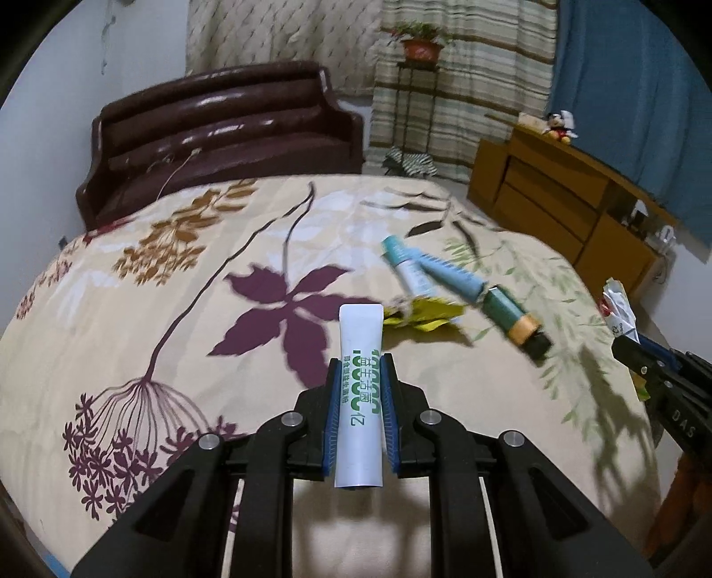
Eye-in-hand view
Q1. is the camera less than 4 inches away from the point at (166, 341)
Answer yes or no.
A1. no

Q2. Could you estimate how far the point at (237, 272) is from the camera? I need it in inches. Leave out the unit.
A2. 8.9

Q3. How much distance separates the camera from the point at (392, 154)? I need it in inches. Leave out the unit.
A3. 72.3

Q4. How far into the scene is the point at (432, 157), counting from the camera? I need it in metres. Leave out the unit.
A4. 1.929

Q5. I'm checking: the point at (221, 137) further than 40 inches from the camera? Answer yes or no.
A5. yes

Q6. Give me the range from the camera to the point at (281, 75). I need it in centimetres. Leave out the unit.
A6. 149.9

